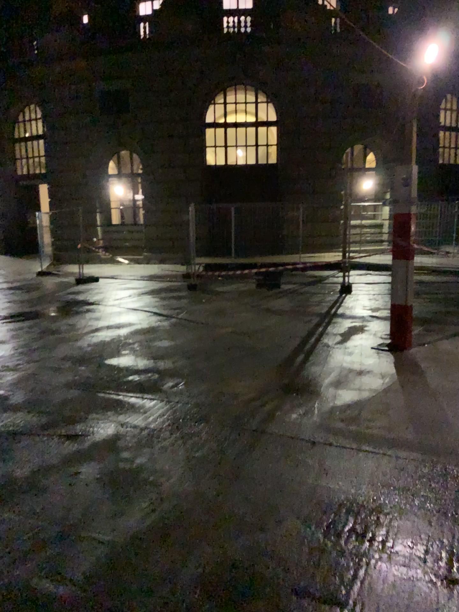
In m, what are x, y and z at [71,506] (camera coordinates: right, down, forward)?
(-0.77, 1.03, 2.52)

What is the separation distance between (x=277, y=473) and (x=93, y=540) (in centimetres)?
106

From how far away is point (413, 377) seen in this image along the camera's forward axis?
4.59m

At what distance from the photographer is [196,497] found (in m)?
2.61

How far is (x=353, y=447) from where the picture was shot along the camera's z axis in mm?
3182

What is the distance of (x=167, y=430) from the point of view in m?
3.46

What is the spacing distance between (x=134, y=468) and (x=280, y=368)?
7.38 ft

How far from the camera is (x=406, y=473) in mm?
2842

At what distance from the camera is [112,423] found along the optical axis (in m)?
3.57

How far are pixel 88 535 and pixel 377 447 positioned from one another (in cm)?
181

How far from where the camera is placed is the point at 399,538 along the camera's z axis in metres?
2.27

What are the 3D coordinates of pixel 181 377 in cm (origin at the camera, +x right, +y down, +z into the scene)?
(-42, 71, 461)

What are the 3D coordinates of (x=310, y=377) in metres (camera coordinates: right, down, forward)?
(0.74, 0.71, 4.59)

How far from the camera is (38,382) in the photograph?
14.6 feet

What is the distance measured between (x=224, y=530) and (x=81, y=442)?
1.33 m

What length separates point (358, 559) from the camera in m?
2.13

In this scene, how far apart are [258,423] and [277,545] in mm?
1377
